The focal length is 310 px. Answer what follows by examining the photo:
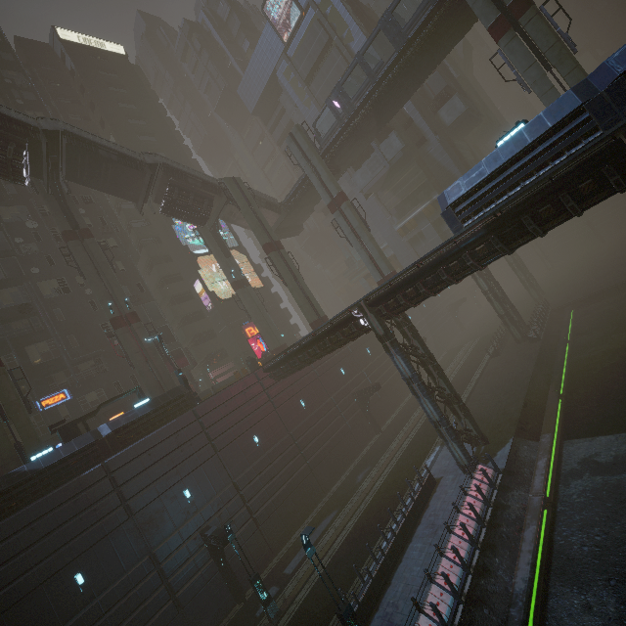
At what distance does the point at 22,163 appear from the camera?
2398 cm

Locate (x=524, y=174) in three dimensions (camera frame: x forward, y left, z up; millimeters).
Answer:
(11797, -7981, 5216)

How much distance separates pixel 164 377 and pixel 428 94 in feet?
140

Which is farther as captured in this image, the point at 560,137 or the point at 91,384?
the point at 91,384

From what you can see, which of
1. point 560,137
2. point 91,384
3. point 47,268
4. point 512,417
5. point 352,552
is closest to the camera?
point 560,137

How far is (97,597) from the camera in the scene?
16.6 meters

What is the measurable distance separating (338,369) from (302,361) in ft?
32.3

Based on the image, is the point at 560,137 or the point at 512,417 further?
the point at 512,417

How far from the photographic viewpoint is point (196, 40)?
2589 inches

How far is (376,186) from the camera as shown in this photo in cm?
3966

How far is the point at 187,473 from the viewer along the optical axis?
21.1 m

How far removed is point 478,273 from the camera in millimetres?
33219

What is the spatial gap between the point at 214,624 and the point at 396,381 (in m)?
27.3

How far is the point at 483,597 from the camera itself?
12148mm

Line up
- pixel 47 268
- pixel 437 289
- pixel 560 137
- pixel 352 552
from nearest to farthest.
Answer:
1. pixel 560 137
2. pixel 437 289
3. pixel 352 552
4. pixel 47 268

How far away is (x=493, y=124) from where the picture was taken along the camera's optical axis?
146 feet

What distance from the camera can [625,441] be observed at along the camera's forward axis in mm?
15773

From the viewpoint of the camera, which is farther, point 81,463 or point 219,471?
point 219,471

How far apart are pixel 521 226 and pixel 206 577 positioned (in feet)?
84.7

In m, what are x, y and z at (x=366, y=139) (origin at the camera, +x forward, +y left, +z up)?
(31.84, -5.42, 17.66)

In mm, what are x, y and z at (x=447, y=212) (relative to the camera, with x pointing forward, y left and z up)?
(13891, -5969, 4449)

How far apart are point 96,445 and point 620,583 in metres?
25.5

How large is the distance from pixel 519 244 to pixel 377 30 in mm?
23228
